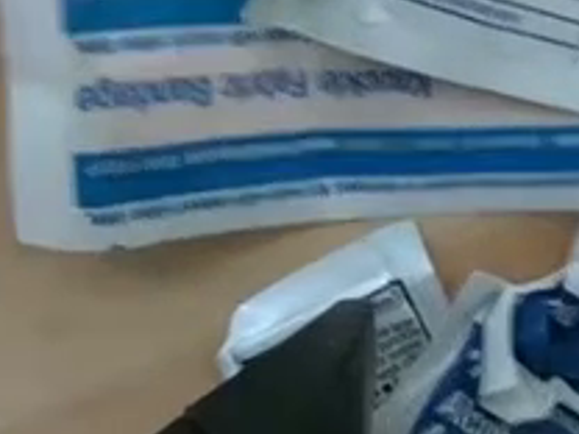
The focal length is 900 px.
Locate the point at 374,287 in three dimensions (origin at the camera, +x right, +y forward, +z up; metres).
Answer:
(0.011, 0.110, -0.009)

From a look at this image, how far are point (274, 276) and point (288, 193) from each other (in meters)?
0.01

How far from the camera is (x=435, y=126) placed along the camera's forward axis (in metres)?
0.10

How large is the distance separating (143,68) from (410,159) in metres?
0.03

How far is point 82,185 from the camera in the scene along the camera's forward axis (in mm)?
98

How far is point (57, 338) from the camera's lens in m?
0.11

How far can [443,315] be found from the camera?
11.2 centimetres

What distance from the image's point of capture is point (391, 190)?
10.7cm

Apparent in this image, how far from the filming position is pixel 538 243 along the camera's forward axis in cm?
11.2

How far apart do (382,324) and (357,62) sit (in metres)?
0.03

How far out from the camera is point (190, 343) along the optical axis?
11.3 cm

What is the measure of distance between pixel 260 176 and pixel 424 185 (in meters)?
0.02

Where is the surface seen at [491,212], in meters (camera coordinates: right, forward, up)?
(0.025, 0.109, 0.001)

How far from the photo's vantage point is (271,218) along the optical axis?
0.11m

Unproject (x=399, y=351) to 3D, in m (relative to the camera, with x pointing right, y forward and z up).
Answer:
(0.014, 0.113, -0.017)

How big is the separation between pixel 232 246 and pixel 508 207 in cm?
3.4

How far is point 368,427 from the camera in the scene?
111mm
